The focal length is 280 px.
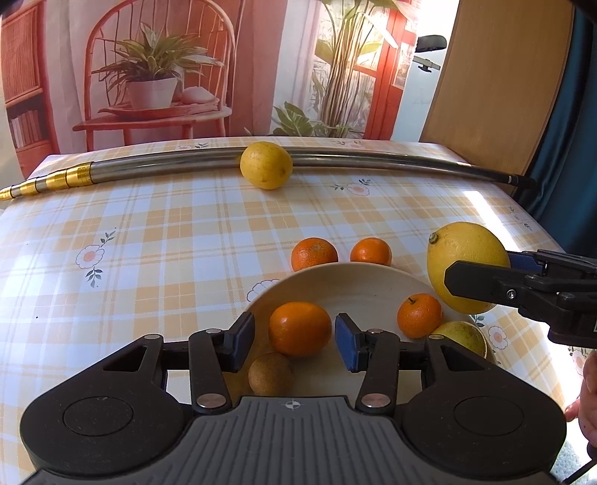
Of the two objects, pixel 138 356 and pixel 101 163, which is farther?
pixel 101 163

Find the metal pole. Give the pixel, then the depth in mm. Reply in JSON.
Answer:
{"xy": [168, 164], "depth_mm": 311}

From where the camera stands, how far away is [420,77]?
0.813 m

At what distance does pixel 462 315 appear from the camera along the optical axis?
0.185 metres

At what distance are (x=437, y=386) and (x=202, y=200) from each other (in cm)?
28.2

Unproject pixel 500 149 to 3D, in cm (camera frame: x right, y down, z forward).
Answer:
(53.7, -26.7, 53.8)

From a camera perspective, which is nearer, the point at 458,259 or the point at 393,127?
the point at 458,259

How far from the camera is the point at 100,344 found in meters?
0.157

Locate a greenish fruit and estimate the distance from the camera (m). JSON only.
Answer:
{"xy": [465, 336], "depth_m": 0.152}

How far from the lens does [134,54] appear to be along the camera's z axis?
47.4cm

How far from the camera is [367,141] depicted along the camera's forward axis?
0.509 metres

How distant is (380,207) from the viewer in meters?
0.327

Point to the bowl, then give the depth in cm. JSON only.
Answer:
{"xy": [358, 274], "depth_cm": 21.0}

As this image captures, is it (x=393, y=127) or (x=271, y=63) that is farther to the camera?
(x=393, y=127)

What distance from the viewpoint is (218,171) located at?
13.28 inches

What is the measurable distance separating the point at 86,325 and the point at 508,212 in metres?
0.609

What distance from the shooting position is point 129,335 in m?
0.168

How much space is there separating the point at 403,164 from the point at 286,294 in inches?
12.90

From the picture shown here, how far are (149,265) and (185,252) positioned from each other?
1.35 inches

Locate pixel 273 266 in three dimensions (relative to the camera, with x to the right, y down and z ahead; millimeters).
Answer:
(-16, 12, 236)

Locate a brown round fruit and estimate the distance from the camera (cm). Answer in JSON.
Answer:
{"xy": [271, 374], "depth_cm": 14.1}
